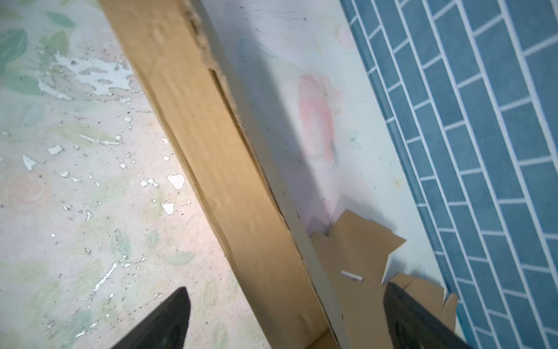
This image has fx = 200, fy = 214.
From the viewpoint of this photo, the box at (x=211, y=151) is 13.3 cm away.
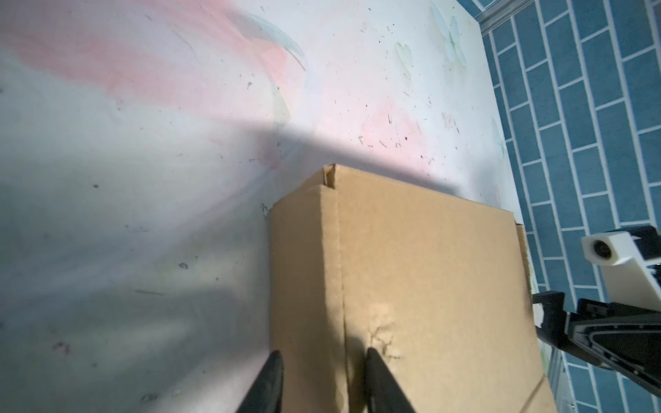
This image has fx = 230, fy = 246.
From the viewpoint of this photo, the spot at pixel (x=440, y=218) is 15.9 cm away.
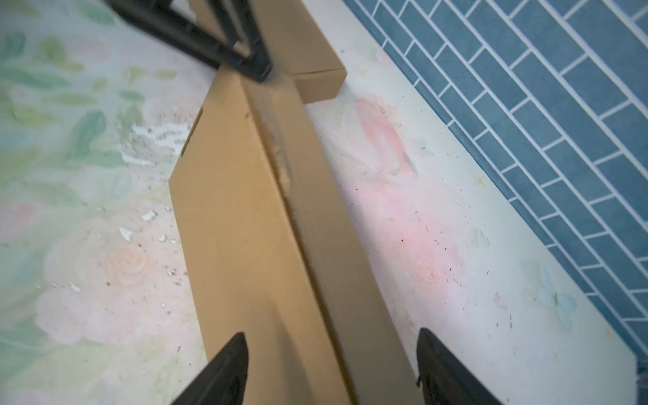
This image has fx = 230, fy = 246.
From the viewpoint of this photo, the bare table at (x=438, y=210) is 41.1 cm away.
